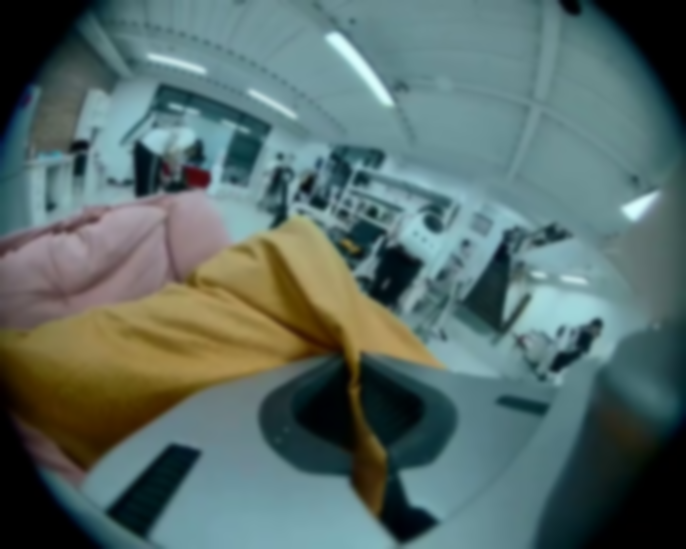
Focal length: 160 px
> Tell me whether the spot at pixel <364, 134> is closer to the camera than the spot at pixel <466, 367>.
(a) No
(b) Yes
a
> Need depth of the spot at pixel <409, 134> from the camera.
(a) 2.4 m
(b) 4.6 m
a
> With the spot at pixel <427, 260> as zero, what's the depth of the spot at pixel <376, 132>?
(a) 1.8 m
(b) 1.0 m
a
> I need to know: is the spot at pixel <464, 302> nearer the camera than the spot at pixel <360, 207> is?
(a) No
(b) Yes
a
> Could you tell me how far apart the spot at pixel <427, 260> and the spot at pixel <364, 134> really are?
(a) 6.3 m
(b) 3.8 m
b
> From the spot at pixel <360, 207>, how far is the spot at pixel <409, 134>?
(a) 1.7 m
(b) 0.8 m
a
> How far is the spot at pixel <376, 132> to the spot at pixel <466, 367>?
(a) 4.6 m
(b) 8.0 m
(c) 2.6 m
a
